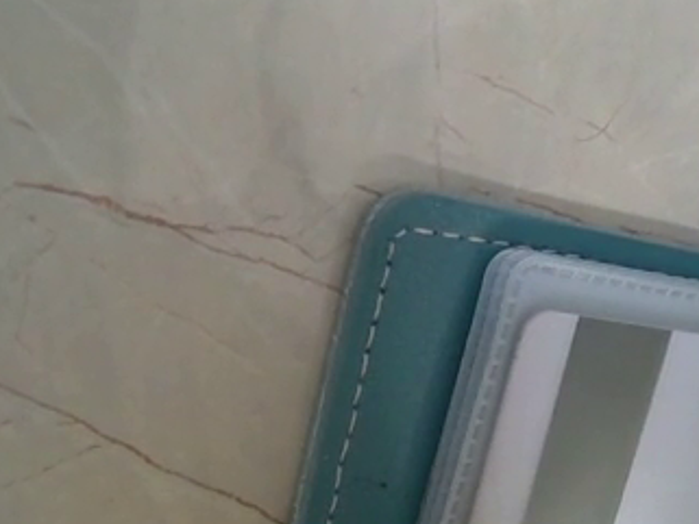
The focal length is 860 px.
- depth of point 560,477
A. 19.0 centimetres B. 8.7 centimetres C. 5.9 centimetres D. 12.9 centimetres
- B. 8.7 centimetres
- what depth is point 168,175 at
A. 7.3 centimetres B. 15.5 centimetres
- A. 7.3 centimetres
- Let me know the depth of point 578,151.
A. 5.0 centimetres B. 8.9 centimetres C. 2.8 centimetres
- B. 8.9 centimetres
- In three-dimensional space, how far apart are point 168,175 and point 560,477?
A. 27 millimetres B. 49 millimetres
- B. 49 millimetres
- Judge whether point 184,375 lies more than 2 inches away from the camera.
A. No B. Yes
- B. Yes
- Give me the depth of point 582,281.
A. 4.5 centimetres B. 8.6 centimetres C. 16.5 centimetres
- B. 8.6 centimetres
